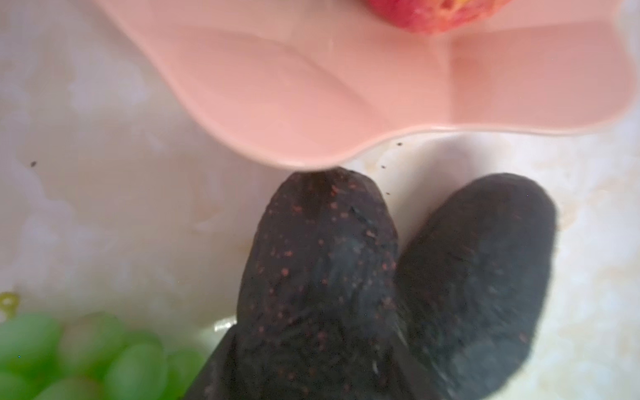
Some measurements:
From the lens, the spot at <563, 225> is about 17.5 centimeters away.
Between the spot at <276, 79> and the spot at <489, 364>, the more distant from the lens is the spot at <489, 364>.
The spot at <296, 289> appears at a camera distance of 6.8 centimeters.
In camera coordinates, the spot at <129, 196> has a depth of 10.8 centimeters.
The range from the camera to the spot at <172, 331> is 12.0 centimeters.
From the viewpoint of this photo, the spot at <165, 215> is 11.3 centimeters away.
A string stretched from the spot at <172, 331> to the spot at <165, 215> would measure 4.7 centimeters.
